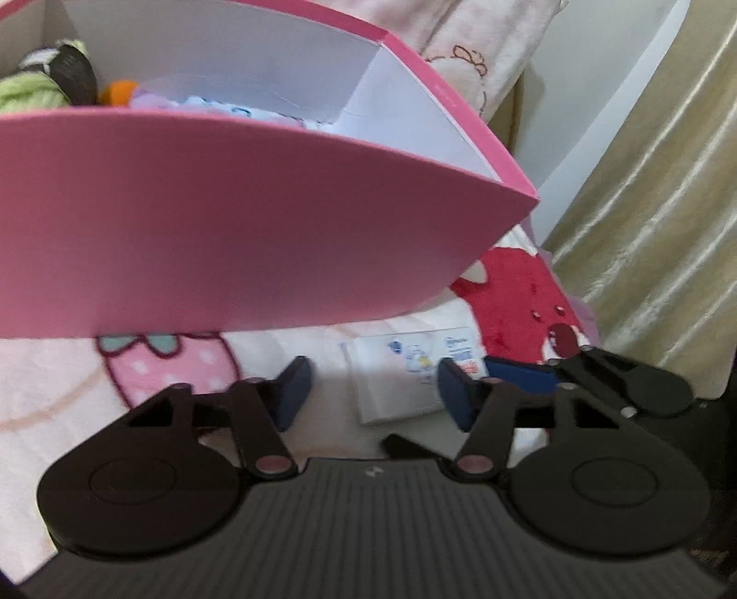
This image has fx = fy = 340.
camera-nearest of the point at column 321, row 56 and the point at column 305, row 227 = the point at column 305, row 227
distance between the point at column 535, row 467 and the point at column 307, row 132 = 8.9 centimeters
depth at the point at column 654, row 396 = 12.3 centimeters
